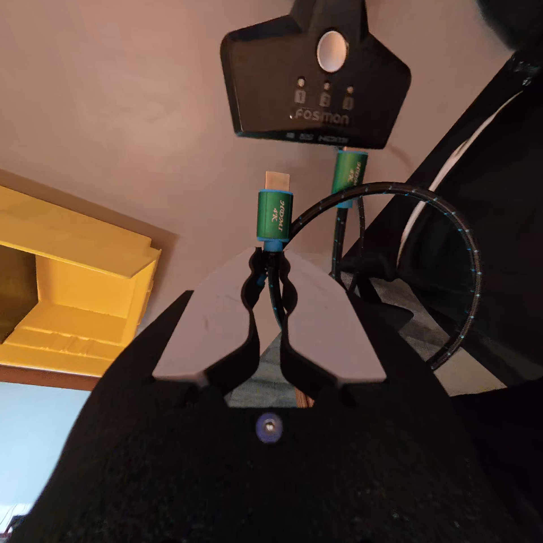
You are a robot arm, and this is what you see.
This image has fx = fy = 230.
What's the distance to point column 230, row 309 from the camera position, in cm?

Around 8.4 cm.

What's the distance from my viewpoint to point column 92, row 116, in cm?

Around 23.4 cm.

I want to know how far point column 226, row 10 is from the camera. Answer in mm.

Around 199 mm.

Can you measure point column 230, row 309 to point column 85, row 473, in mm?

Around 52 mm.

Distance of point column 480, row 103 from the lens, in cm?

Around 30.9 cm.

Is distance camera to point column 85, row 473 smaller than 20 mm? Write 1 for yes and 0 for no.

0

